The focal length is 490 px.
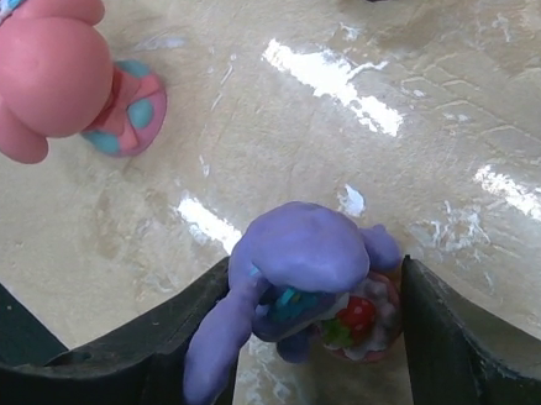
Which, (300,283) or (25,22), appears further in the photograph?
(25,22)

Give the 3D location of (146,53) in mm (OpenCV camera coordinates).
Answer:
(-49, -59, 200)

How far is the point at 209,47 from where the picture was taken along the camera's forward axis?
0.620 ft

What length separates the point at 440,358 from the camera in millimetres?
71

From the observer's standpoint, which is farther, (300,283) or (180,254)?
(180,254)

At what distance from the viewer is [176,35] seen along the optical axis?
0.641ft

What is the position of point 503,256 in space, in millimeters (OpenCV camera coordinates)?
(70, 16, 140)

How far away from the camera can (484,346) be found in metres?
0.08

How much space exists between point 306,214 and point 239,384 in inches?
1.66

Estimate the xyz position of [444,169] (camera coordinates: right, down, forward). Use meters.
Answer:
(0.055, -0.010, 0.150)

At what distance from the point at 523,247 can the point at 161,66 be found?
0.15 m

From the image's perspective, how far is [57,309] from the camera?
0.656 feet

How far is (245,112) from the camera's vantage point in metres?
0.18

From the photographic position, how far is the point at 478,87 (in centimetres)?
14.9

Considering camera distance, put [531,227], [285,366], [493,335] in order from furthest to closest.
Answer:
[285,366] → [531,227] → [493,335]

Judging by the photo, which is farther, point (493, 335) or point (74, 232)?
point (74, 232)

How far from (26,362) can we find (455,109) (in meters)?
0.19

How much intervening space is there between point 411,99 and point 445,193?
0.109 feet

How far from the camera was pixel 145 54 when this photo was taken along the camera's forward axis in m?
0.20

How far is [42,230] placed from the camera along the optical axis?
0.682 ft

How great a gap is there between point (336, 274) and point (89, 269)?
124 millimetres

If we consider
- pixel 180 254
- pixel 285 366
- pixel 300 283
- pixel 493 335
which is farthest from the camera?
pixel 180 254

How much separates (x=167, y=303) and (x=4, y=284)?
137 millimetres
